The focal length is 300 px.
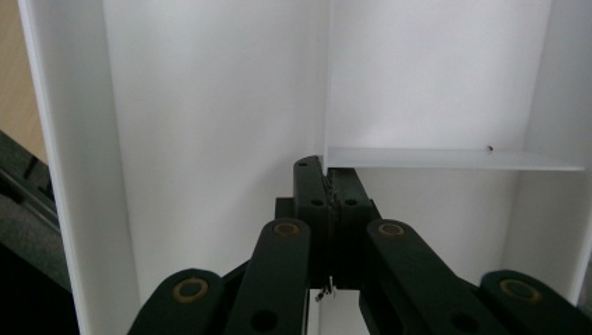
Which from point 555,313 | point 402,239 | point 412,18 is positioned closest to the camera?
point 555,313

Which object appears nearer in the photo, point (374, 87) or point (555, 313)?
point (555, 313)

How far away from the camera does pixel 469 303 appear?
0.051 meters

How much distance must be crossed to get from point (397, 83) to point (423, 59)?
1.9 centimetres

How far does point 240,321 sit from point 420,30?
170mm

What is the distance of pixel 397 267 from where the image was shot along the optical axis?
0.061m

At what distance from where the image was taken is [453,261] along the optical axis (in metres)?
0.189

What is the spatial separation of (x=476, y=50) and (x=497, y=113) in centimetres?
3.7

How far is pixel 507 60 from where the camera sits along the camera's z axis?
16.6 cm

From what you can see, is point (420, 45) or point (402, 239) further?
point (420, 45)

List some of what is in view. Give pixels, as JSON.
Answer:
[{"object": "white tray", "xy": [210, 105]}]

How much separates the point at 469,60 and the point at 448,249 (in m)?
0.112

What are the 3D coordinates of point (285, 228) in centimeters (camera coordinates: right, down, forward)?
(-0.2, 1.5, 7.6)

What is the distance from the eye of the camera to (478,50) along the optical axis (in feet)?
0.542

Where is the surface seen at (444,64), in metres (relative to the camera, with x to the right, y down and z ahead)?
(0.083, -0.056, 0.166)

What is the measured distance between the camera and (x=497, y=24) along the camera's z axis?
163mm

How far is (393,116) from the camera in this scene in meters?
0.171

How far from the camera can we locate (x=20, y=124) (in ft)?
1.030
